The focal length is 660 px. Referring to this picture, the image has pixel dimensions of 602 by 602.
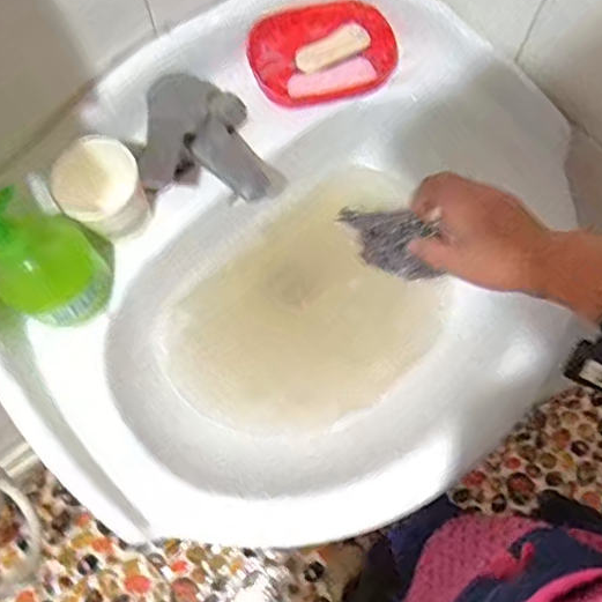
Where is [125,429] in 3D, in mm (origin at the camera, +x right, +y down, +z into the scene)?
(-155, 113, 587)

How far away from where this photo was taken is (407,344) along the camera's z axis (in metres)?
0.670

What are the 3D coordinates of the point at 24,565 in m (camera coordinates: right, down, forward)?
(-0.508, 0.486, 1.222)

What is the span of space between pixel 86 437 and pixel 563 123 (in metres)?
0.524

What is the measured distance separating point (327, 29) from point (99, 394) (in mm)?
414

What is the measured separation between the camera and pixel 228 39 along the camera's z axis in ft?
2.224

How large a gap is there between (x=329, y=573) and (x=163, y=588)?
1.024 ft

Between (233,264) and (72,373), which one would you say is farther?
(233,264)

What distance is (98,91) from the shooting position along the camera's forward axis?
1.943 ft

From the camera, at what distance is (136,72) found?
608 millimetres

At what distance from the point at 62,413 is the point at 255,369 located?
0.201 m

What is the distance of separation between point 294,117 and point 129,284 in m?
0.239

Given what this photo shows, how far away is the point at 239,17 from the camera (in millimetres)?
669

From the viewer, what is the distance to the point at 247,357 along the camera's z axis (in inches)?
27.34

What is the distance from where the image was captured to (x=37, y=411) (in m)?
0.557

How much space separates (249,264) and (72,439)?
0.256 m

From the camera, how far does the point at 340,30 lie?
25.54 inches

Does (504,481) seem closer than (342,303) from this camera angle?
No

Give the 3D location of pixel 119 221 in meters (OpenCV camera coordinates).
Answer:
(-0.160, -0.070, 0.586)

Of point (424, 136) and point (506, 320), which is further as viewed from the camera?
point (424, 136)

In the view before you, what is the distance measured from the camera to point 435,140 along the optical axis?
67.4 cm

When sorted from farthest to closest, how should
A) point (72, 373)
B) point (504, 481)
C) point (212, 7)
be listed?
point (504, 481) → point (212, 7) → point (72, 373)

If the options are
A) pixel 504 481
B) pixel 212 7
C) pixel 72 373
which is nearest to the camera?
pixel 72 373
